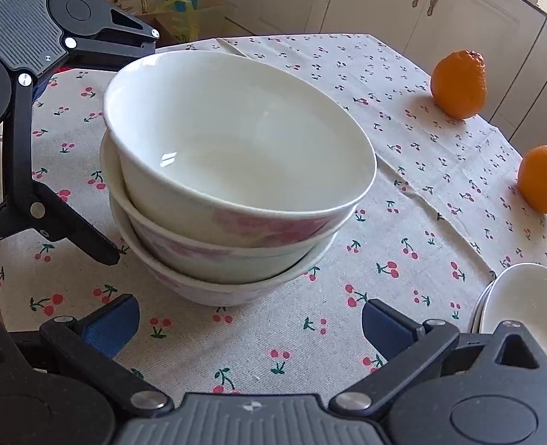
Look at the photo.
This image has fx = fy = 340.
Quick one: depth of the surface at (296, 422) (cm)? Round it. 5 cm
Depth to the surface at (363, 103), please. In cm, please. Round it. 35 cm
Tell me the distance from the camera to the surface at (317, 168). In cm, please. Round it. 16 cm
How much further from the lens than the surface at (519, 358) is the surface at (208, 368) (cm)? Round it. 8 cm
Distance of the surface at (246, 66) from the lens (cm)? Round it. 17 cm
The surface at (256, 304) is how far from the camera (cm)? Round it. 18 cm
